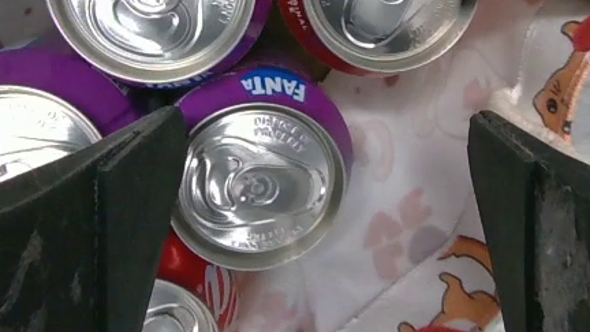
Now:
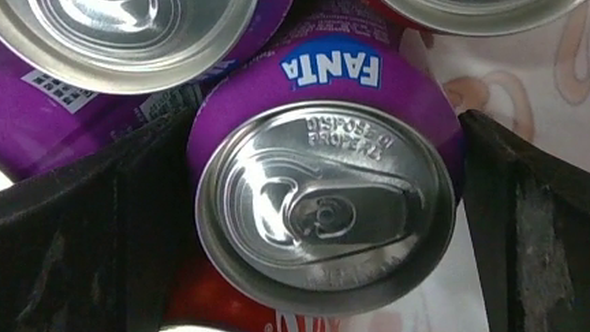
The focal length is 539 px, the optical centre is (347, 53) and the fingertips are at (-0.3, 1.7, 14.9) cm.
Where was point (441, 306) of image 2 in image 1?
[316, 279]
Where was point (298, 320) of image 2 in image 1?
[220, 284]
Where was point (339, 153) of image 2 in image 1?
[272, 144]
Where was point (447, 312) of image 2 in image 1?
[320, 284]
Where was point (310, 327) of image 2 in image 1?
[227, 293]
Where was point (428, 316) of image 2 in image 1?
[305, 287]
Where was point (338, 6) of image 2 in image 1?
[274, 54]
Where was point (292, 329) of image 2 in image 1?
[215, 292]
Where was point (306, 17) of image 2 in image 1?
[251, 55]
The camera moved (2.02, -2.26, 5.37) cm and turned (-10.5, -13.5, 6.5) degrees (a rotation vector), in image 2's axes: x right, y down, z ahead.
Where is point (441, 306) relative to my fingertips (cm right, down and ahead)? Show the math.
Same point in image 1: (316, 279)
Lens distortion: small
With the camera's turn undone = (316, 279) rotated by (10.5, 13.5, -6.5) degrees = (462, 168)
Parallax in y = 168 − 306 = -138 px
Pixels from centre = 168 − 53 = 115 px
Depth = (focal length × move down − pixels from centre × move ahead) / parallax = (539 × (-2.26) − 115 × 5.37) / (-138) = (-1218.14 − 617.55) / (-138) = -1835.69 / (-138) = 13.3 cm
Right of the camera = (x − centre x) × depth / focal length = (441 − 347) × 13.3 / 539 = 2.3 cm
Down from the camera = (y − centre y) × depth / focal length = (306 − 53) × 13.3 / 539 = 6.2 cm
From the fingertips = (right, down, depth) − fingertips = (2.3, 6.2, 13.3) − (-0.3, 1.7, 14.9) = (2.6, 4.5, -1.6) cm
Between the fingers? maybe
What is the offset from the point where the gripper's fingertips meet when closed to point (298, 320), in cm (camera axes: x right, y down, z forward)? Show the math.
Same point in image 1: (220, 284)
Lens distortion: small
With the camera's turn undone = (220, 284) rotated by (10.5, 13.5, -6.5) degrees = (372, 176)
Parallax in y = 176 − 320 = -144 px
Pixels from centre = 176 − 53 = 123 px
Depth = (focal length × move down − pixels from centre × move ahead) / parallax = (539 × (-2.26) − 123 × 5.37) / (-144) = (-1218.14 − 660.51) / (-144) = -1878.65 / (-144) = 13.0 cm
Right of the camera = (x − centre x) × depth / focal length = (298 − 347) × 13.0 / 539 = -1.2 cm
Down from the camera = (y − centre y) × depth / focal length = (320 − 53) × 13.0 / 539 = 6.4 cm
From the fingertips = (right, down, depth) − fingertips = (-1.2, 6.4, 13.0) − (-0.3, 1.7, 14.9) = (-0.9, 4.7, -1.9) cm
Between the fingers? maybe
